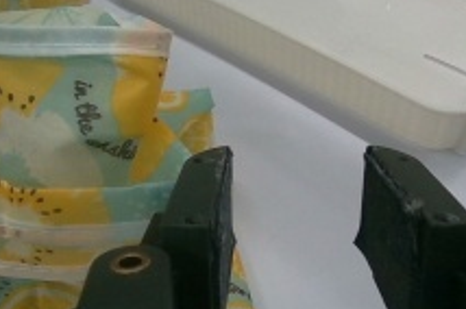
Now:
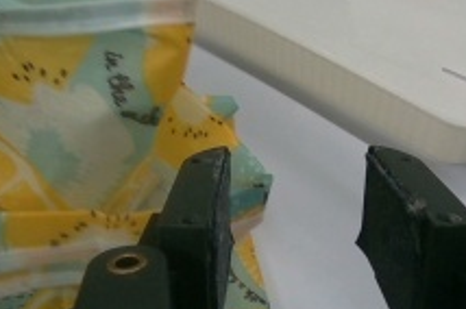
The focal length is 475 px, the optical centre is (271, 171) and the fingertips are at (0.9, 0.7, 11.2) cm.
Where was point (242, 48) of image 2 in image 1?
[222, 38]
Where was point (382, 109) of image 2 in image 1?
[363, 96]
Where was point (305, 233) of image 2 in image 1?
[287, 223]
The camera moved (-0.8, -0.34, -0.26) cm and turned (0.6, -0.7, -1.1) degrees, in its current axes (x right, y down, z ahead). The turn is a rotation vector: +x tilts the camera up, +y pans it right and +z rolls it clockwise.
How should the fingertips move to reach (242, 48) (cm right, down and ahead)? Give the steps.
Same point in image 1: (222, 38)
Lens distortion: small
Without the rotation = (222, 38) rotated by (-0.6, 0.7, 1.1) degrees = (230, 43)
Disparity in x = 230 - 242 = -12 px
Pixels from centre = 230 - 271 = -41 px
Depth = (focal length · move right - pixels from centre · move ahead) / disparity = (475 · (-0.8) - (-41) · (-0.26)) / (-12) = (-380 - 10.66) / (-12) = -390.66 / (-12) = 32.6 cm
Right of the camera = (x - centre x) · depth / focal length = (242 - 271) · 32.6 / 475 = -2.0 cm
Down from the camera = (y - centre y) · depth / focal length = (48 - 171) · 32.6 / 475 = -8.4 cm
From the fingertips = (right, down, depth) - fingertips = (-2.0, -8.4, 32.6) - (0.9, 0.7, 11.2) = (-2.9, -9.1, 21.4) cm
Between the fingers? no
